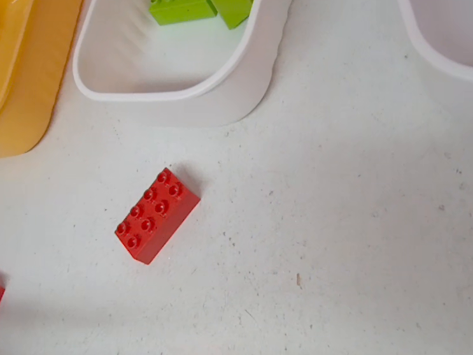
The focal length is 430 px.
**Question:** Is it left or right that the red lego @ (x=154, y=218) needs to move in order to be horizontally centred in the image?
1) right
2) left
**Answer:** 1) right

**Question:** Would you say the red lego @ (x=154, y=218) is wider than 1.4 cm?
1) No
2) Yes
**Answer:** 2) Yes

